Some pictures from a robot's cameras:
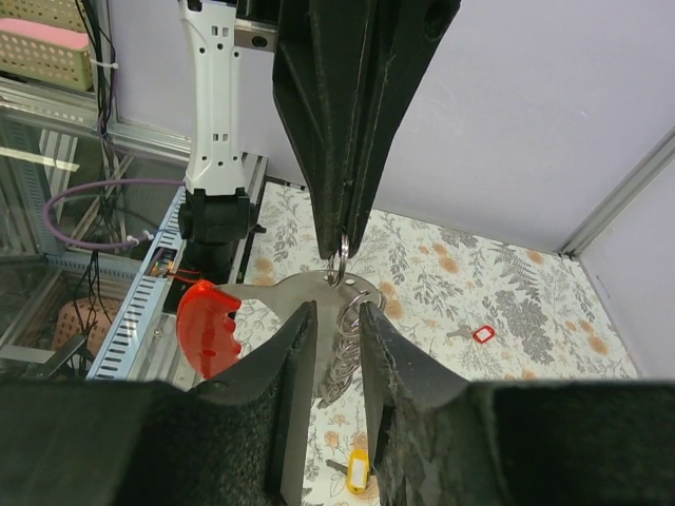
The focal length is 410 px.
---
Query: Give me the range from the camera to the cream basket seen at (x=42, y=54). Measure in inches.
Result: 29.1 in.
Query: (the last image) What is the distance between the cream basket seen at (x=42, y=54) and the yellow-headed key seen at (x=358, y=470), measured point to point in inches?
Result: 34.3 in.
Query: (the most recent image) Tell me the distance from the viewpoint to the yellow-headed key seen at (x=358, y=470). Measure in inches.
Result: 18.2 in.
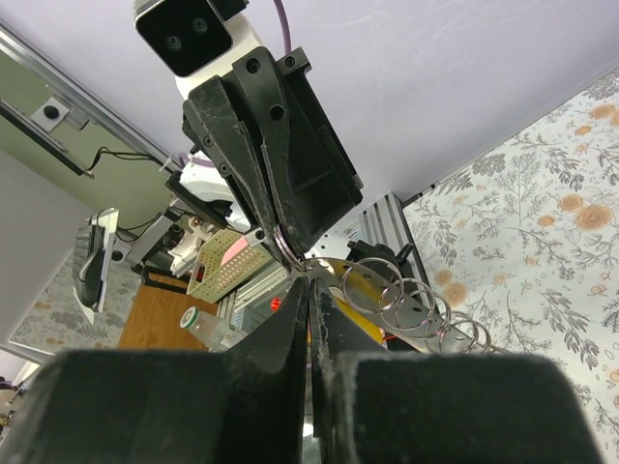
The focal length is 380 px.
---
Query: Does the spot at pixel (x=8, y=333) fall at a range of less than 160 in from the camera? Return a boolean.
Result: True
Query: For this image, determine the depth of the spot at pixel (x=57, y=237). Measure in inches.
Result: 90.7 in.
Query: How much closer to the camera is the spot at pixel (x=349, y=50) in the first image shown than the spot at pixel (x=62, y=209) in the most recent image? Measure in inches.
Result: 90.6 in.
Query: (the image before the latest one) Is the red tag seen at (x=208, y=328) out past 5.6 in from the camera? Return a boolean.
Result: True
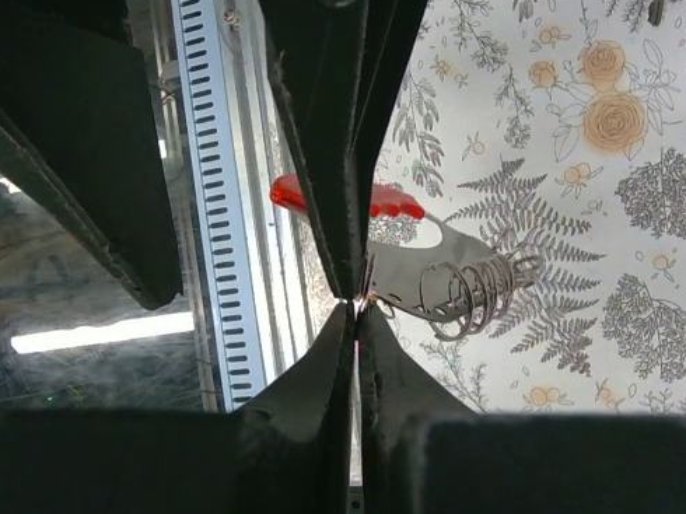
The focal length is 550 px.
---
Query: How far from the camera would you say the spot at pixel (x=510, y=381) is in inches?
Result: 15.2 in.
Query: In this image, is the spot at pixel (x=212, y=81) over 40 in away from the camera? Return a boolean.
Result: False
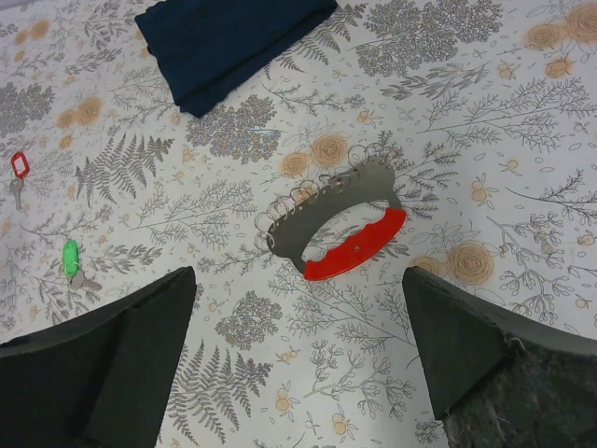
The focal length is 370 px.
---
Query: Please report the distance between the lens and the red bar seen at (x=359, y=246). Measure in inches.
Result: 14.1 in.
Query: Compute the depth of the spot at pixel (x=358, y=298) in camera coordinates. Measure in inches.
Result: 13.8 in.
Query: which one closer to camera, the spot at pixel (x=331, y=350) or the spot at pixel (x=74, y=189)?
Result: The spot at pixel (x=331, y=350).
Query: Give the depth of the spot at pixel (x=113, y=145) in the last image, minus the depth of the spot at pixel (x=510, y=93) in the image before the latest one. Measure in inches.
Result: 4.4 in.
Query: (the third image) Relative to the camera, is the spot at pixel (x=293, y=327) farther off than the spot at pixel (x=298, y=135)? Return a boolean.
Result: True
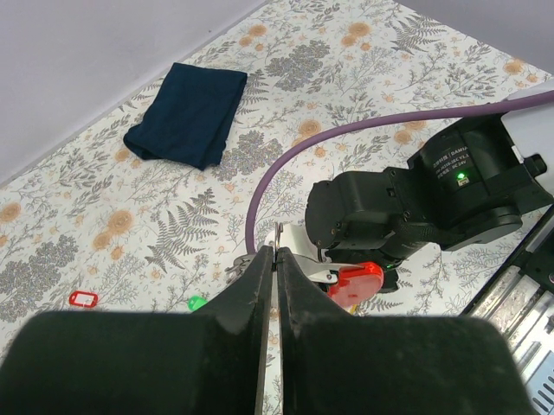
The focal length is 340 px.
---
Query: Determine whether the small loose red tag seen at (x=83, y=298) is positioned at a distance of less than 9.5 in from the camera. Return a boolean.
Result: False
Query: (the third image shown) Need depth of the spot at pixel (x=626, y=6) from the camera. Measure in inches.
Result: 13.9 in.
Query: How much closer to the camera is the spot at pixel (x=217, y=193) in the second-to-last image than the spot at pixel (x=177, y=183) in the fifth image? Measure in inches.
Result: 6.3 in.
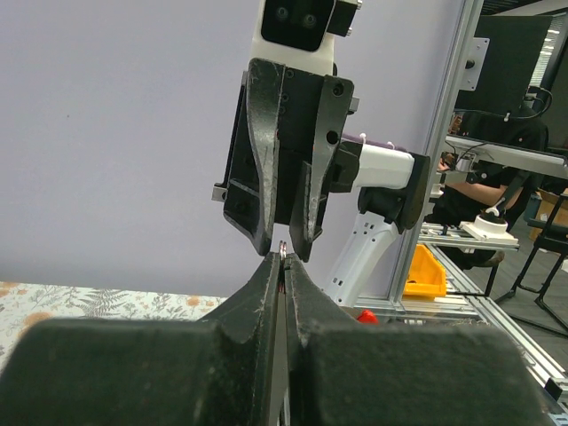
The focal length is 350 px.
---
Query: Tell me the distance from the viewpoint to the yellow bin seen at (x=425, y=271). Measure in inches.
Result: 38.6 in.
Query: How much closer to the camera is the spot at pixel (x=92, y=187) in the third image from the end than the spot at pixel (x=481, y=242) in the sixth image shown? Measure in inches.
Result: 32.9 in.
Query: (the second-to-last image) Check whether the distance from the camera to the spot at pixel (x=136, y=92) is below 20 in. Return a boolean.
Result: False
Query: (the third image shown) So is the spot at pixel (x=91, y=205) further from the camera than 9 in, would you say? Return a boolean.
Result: False
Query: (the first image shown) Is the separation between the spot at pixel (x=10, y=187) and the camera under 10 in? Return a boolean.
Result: False
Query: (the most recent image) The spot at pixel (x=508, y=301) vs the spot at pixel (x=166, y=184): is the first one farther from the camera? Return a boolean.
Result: True
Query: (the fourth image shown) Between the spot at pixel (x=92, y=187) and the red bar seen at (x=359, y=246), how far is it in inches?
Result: 14.3 in.
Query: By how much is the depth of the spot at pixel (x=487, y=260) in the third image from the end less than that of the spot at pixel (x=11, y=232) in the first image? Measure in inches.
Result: 8.5 in.
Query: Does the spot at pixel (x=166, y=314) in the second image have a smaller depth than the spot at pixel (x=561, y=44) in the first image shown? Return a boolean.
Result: False
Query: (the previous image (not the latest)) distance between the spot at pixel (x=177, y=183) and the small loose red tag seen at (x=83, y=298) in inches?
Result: 9.1 in.
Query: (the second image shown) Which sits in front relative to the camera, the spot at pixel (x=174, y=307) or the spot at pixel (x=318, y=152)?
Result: The spot at pixel (x=318, y=152).
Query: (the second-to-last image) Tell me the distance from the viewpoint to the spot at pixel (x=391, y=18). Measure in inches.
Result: 27.9 in.
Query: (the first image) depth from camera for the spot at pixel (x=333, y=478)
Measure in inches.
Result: 17.8 in.
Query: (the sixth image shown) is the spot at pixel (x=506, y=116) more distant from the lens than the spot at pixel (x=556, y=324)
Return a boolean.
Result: False
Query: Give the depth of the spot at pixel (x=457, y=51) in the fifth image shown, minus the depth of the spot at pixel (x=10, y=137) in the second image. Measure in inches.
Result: -62.2 in.
